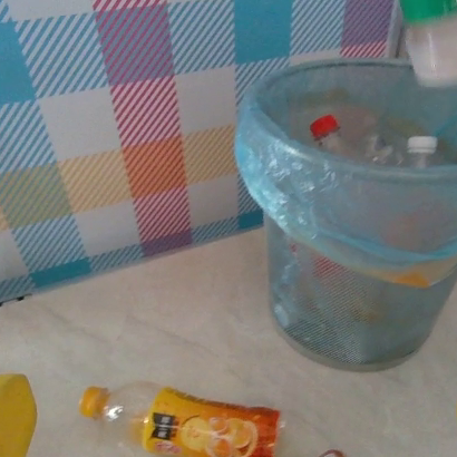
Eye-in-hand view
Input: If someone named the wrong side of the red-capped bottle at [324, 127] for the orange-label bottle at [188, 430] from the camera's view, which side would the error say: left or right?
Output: right
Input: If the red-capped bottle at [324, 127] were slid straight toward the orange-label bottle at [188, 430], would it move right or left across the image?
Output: left
